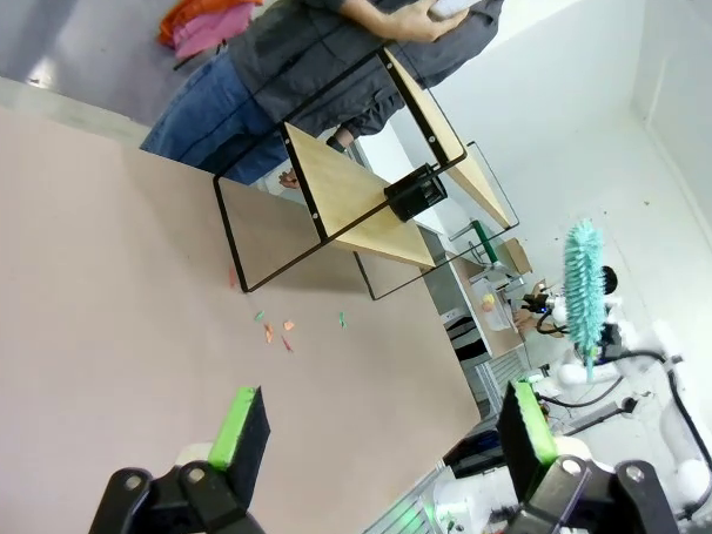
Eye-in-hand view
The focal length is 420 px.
Guess how far the duster at (585, 290) is from the lens. [inches]
29.4 inches
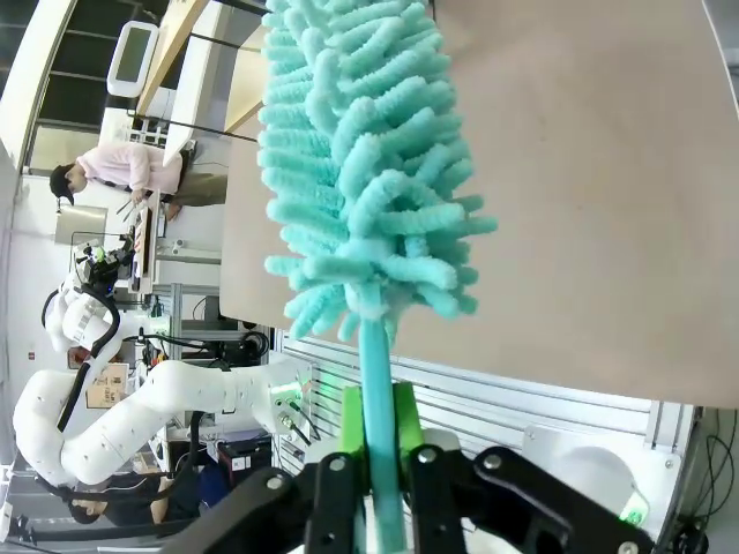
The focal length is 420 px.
Guess how far the teal duster at (364, 151) is from the lens. [inches]
4.1 inches
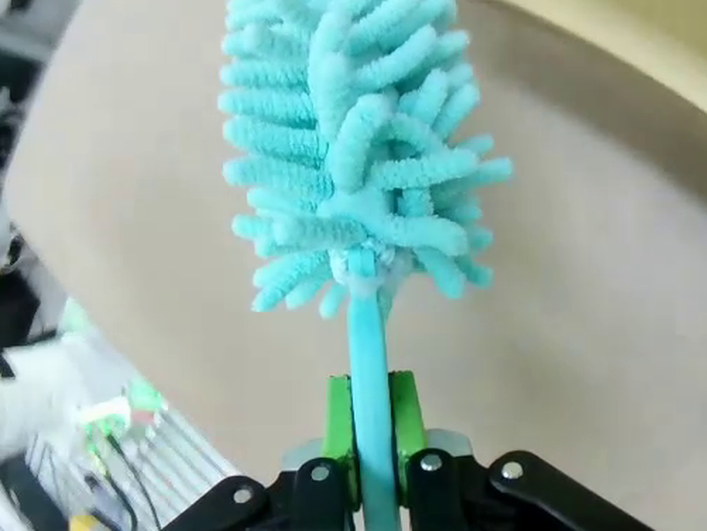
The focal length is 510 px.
Guess how far point (366, 470) is from the lens. [inches]
4.5 inches
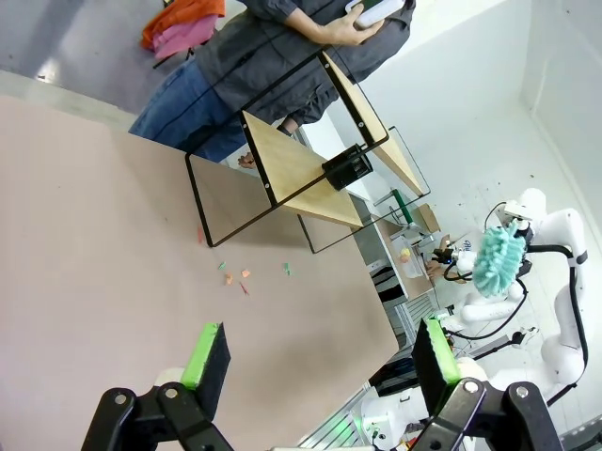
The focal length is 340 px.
Guess how far point (301, 281) is from the lens. [inches]
34.5 inches
